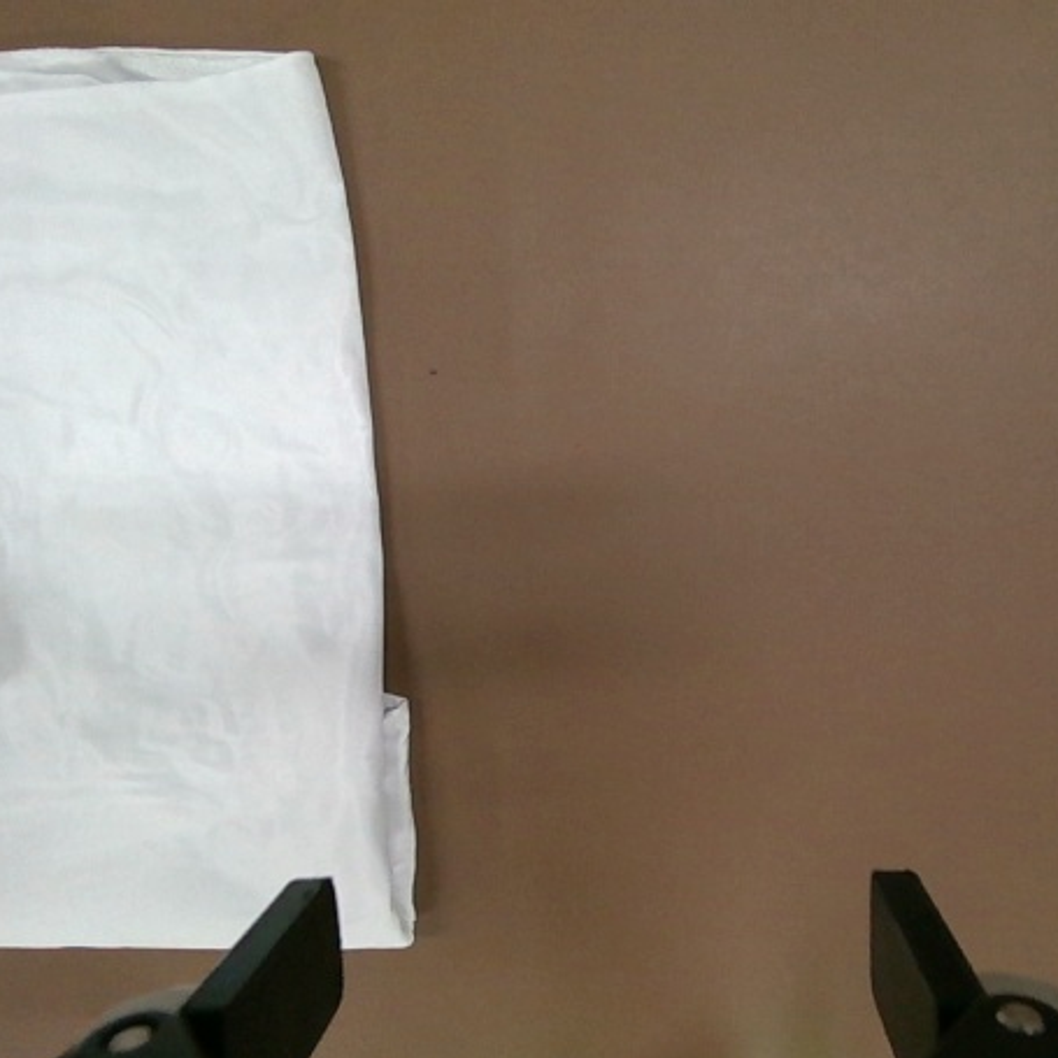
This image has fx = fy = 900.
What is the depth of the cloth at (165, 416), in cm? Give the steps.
Real span: about 59.5 cm
Edge pixels: (165, 52), (165, 945)
Span in pixels = 945 - 52 = 893 px
Depth = focal length * real span / span in pixels = 900 * 59.5 / 893 = 60.0 cm
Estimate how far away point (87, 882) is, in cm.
63.0
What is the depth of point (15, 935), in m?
0.640
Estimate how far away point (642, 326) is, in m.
0.575
